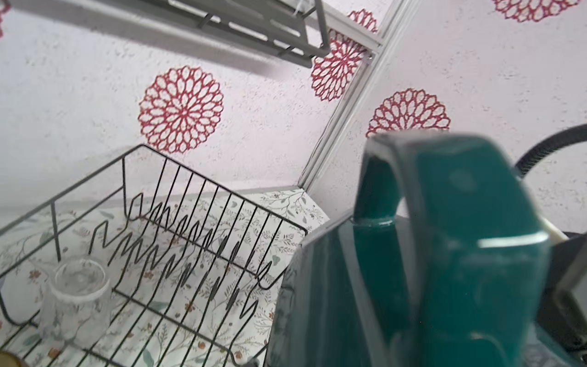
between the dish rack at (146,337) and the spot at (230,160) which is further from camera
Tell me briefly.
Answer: The spot at (230,160).
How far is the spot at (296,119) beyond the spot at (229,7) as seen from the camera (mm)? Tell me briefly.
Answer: Just about 375 mm.
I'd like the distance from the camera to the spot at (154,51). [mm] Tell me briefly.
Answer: 465 mm from the camera.
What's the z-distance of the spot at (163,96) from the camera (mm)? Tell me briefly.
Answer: 515 mm.
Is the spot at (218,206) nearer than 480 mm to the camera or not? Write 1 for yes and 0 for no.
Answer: 0
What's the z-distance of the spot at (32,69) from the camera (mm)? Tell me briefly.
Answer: Around 378 mm.
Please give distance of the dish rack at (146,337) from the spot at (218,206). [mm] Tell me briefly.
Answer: It comes to 313 mm.
